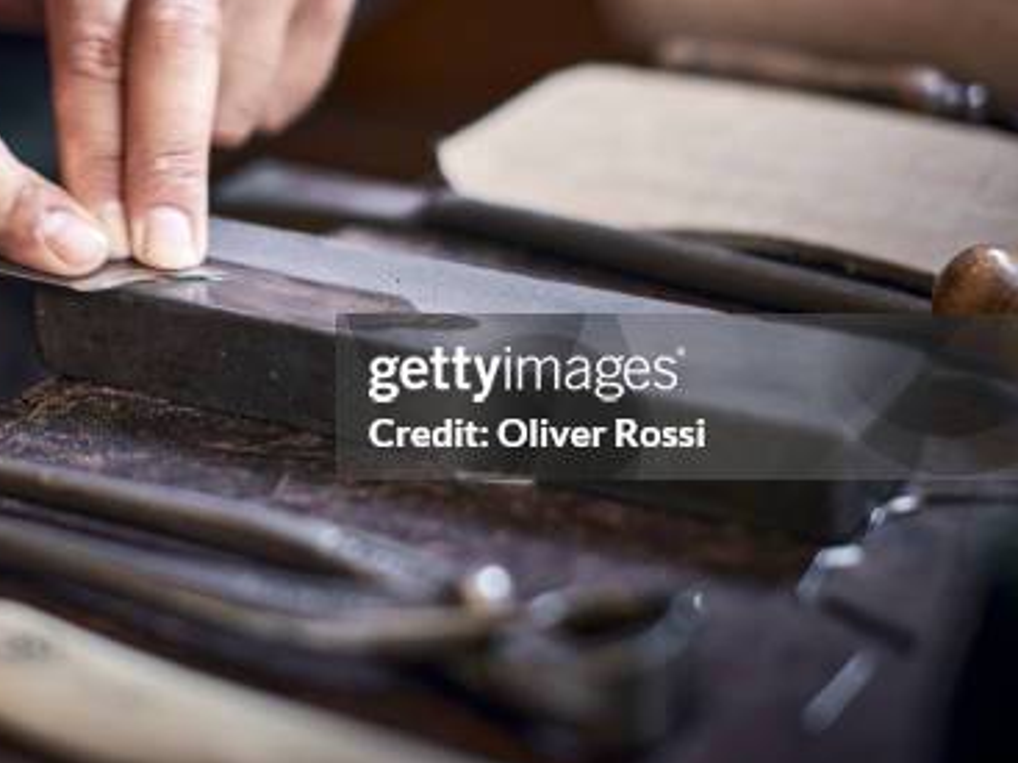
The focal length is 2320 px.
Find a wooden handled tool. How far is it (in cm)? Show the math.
Position in the image: (830, 76)
Edges: (658, 48), (988, 101)
Apparent size = √((988 − 658)² + (101 − 48)²) = 334 px
True size ≈ 10.7 cm
Distance from the camera = focal length × true size ÷ apparent size = 2320 × 10.7 ÷ 334 = 74.3 cm
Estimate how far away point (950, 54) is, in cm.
75.4
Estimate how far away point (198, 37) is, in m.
0.632
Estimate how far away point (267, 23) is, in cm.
69.1
